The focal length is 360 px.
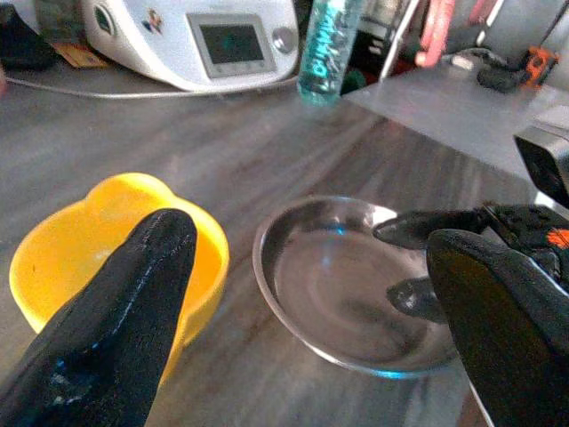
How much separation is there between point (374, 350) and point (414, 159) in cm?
31.3

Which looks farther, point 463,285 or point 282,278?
point 282,278

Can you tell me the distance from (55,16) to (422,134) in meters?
0.55

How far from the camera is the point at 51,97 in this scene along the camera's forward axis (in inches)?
16.07

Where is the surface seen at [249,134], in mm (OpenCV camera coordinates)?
(-45, -92, 436)

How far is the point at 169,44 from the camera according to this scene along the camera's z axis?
41.9cm

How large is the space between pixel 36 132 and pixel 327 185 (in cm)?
29.4

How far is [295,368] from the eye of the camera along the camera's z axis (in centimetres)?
21.0

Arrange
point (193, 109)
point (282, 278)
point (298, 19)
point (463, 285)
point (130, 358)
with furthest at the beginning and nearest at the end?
point (298, 19)
point (193, 109)
point (282, 278)
point (463, 285)
point (130, 358)

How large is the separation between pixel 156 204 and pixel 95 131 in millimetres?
210

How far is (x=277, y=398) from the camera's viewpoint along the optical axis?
19.6cm

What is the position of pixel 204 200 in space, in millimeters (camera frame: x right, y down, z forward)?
(-72, -9, 319)

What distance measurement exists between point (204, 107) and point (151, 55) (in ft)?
0.28

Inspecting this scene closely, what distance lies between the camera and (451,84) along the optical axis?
32.74 inches

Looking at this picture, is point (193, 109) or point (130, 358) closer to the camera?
point (130, 358)

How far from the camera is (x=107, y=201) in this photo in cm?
21.0

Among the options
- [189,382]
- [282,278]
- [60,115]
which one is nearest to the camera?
[189,382]

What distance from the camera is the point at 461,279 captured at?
0.280ft

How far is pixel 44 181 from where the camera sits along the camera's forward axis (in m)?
0.30

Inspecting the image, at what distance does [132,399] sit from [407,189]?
38.6 centimetres

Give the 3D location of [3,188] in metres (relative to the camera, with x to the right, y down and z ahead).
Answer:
(-0.225, -0.018, 0.284)

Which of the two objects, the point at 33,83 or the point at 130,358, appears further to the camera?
the point at 33,83

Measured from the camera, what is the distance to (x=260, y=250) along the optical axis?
0.25 metres
